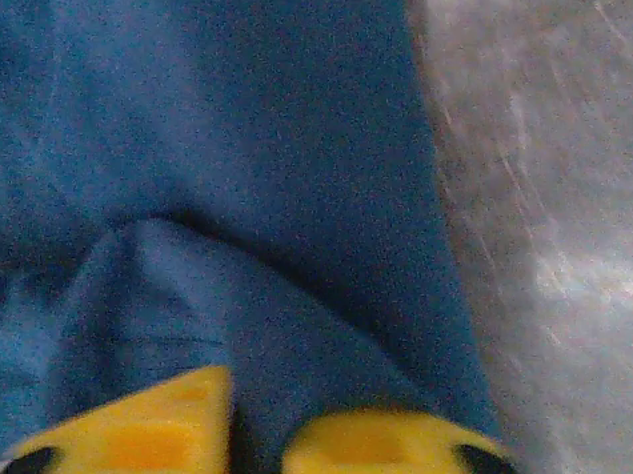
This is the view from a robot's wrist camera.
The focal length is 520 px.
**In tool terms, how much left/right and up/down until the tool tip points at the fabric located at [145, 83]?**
left: 25 millimeters, up: 43 millimeters

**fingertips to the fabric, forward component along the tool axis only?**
47 millimeters

